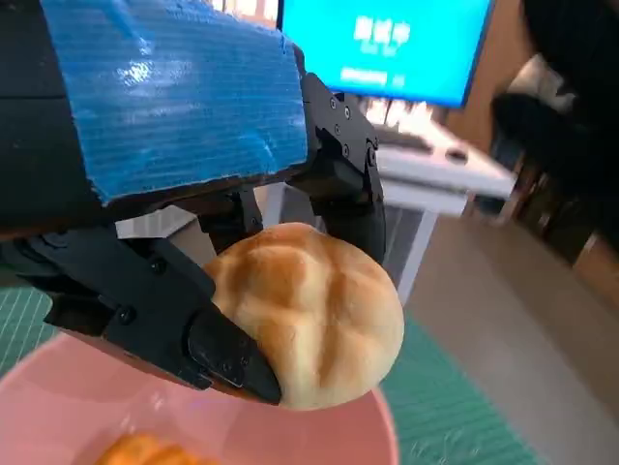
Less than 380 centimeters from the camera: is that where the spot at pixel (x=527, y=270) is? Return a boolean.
True
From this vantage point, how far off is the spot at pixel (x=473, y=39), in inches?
42.0
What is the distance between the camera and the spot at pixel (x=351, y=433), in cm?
21.5
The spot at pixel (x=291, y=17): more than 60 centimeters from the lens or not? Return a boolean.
True
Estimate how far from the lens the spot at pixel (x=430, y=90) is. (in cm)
113.6
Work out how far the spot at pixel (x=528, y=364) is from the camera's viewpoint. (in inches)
62.5
